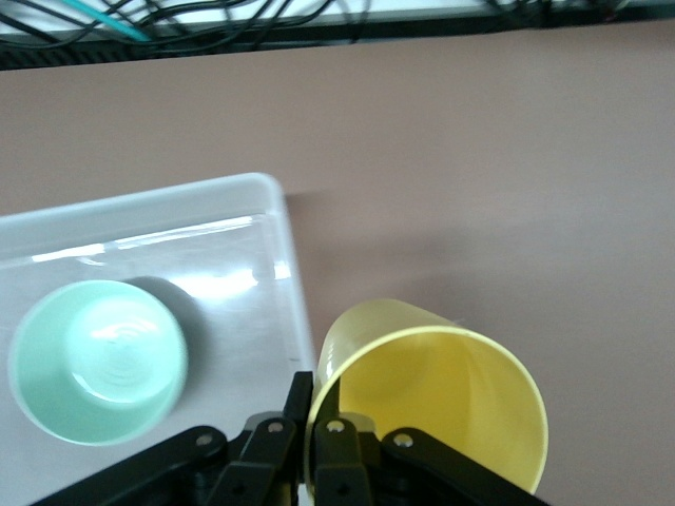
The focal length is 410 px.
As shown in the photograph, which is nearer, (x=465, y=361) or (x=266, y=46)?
(x=465, y=361)

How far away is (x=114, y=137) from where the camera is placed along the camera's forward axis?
1.151 feet

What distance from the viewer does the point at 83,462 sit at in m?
0.34

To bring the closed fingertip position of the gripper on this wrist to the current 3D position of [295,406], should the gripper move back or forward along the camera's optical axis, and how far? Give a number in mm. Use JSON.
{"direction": "back", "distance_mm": 31}

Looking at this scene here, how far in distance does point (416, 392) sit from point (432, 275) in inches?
7.35

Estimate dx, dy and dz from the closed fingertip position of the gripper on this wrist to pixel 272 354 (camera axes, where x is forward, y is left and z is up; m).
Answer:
(0.191, 0.049, -0.022)

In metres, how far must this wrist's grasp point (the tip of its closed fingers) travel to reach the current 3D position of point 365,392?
0.05

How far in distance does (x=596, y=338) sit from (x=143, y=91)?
473 mm

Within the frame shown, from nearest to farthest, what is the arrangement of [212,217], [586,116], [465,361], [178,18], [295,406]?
[295,406], [465,361], [212,217], [178,18], [586,116]

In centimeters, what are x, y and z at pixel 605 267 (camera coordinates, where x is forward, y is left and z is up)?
(39.0, -25.5, -0.9)

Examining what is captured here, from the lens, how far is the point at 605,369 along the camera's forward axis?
386 mm

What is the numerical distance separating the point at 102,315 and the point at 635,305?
48.8 centimetres

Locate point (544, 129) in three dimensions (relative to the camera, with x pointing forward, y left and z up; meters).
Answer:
(0.390, -0.196, 0.123)

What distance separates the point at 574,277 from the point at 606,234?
5.5 cm

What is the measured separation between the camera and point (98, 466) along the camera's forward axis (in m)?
0.34

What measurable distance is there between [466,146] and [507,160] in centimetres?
4.2

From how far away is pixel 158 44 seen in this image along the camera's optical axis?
0.37 metres

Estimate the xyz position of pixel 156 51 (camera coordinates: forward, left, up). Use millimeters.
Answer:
(375, 170, 191)

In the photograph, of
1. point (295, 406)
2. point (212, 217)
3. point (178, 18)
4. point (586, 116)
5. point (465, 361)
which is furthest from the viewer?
point (586, 116)

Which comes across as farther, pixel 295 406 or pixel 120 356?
pixel 120 356

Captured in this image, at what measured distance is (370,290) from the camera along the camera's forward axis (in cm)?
36.6

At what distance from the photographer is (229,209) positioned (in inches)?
12.70

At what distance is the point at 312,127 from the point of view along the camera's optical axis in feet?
1.21

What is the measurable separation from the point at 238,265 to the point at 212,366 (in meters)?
0.09

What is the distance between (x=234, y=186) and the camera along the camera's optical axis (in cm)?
26.5

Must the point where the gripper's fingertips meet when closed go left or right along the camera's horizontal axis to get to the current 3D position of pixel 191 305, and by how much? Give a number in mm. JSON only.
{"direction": "left", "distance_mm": 118}

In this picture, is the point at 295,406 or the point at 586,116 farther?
the point at 586,116
